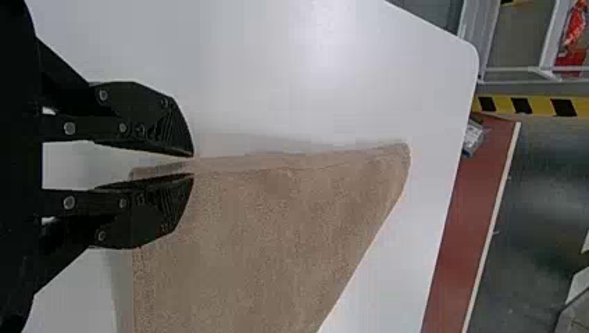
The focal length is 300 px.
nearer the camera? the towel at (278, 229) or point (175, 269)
point (175, 269)
